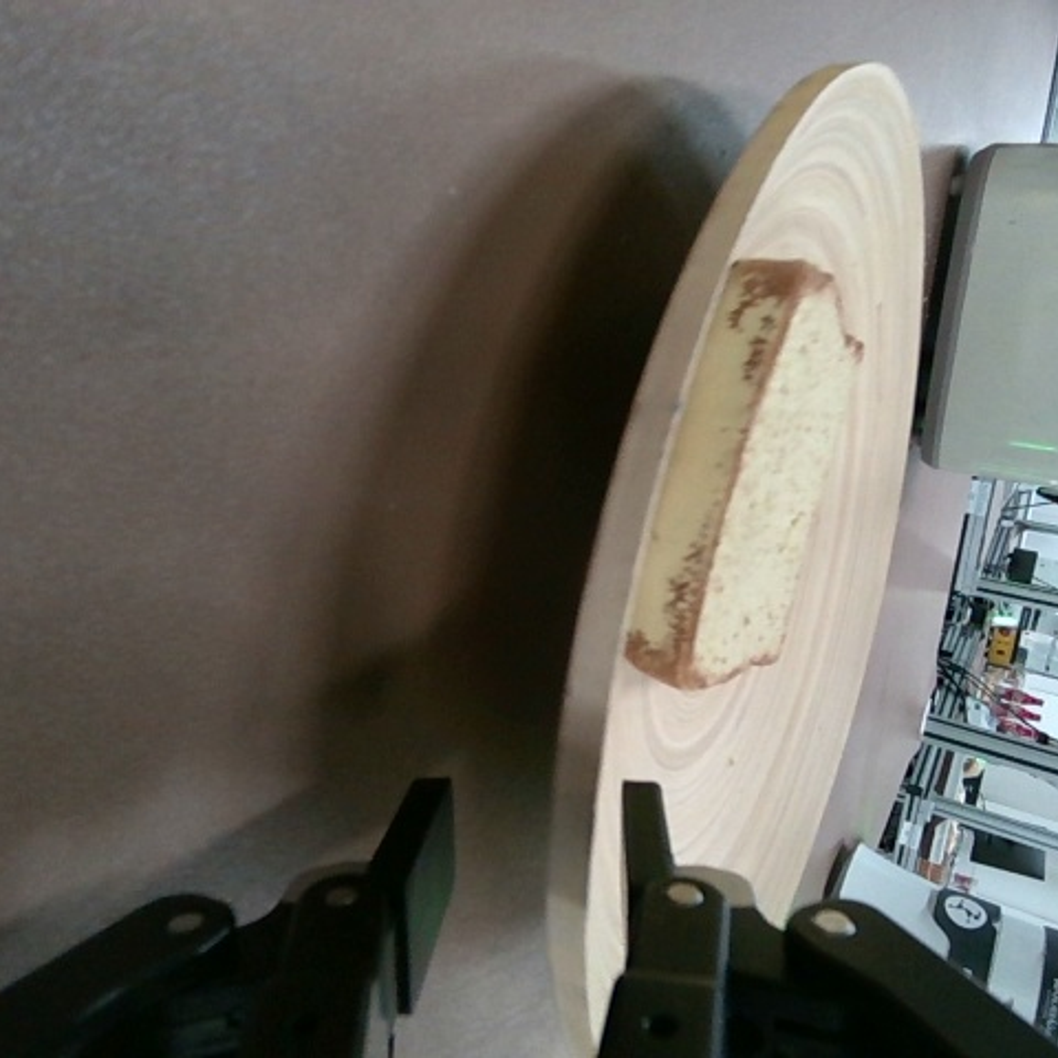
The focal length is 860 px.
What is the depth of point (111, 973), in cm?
9.9
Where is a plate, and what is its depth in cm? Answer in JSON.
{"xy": [759, 772], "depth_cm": 33.5}
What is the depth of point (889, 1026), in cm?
9.3
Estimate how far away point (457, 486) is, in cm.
17.2
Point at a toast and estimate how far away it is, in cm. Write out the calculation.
Pixel: (768, 494)
Edge pixels: (686, 688), (812, 263)
Apparent size = √((812 - 686)² + (688 - 263)²) = 443 px
Physical size ≈ 10.0 cm
Depth = focal length × physical size / apparent size = 860 × 10.0 / 443 = 19.4 cm
